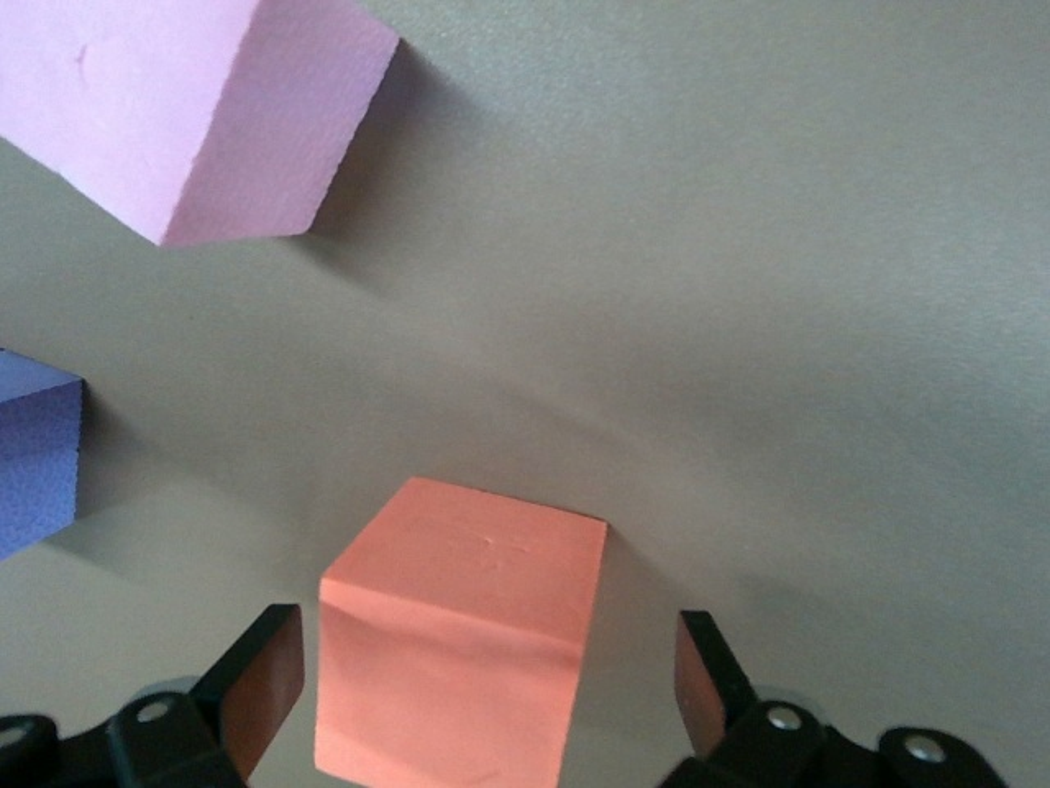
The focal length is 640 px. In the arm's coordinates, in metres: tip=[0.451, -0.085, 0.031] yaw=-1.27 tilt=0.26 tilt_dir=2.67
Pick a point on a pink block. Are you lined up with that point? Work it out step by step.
Pink block: pixel (456, 606)
Going straight down, the gripper lands at: (490, 641)
Gap right in the image ≈ -0.002 m
Gap up in the image ≈ 0.023 m
Image right, in the arm's axes = (cos(yaw), sin(yaw)) = (cos(-1.27), sin(-1.27)) = (0.296, -0.955)
Image up, in the arm's axes = (-sin(yaw), cos(yaw)) = (0.955, 0.296)
Move = gap right * image right + gap up * image up = -0.002 * (0.296, -0.955) + 0.023 * (0.955, 0.296) = (0.021, 0.009) m
Goal = tip + move = (0.451, -0.085) + (0.021, 0.009) = (0.472, -0.076) m
Length of the move = sqrt(0.021^2 + 0.009^2) = 0.023 m
Lined up (within 0.02 m)? 0.023 >= 0.02, so no
